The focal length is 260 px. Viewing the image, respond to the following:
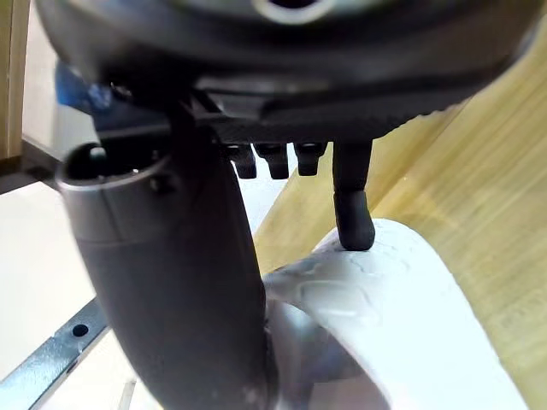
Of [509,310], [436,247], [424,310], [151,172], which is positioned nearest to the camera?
[151,172]

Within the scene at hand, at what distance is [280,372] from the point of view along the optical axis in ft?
0.34

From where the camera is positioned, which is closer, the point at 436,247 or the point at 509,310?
the point at 509,310

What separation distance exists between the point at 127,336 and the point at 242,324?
27 millimetres

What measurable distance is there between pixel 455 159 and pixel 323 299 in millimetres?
109

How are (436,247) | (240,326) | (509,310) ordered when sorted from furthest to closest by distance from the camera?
(436,247) > (509,310) > (240,326)

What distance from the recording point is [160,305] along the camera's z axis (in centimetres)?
5.6

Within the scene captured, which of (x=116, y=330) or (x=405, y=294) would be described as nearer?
(x=116, y=330)

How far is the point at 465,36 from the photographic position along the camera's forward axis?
0.148 ft

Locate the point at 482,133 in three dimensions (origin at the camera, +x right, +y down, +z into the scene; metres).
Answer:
(0.099, -0.037, 0.125)

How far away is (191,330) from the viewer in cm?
5.9

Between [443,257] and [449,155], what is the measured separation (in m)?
0.05

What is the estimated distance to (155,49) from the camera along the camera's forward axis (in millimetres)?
45

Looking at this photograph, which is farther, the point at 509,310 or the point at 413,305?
the point at 509,310

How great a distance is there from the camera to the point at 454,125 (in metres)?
0.14

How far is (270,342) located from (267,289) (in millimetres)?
17

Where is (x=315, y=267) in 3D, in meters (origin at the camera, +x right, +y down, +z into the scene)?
(0.014, 0.022, 0.097)

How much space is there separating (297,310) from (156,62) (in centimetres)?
10.8

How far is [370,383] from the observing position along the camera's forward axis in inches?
4.26

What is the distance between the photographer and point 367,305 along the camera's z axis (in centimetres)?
7.9

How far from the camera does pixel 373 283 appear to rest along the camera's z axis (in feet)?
0.29

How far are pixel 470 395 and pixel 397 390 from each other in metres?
0.03

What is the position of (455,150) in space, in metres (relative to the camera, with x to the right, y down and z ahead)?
(0.093, -0.031, 0.135)
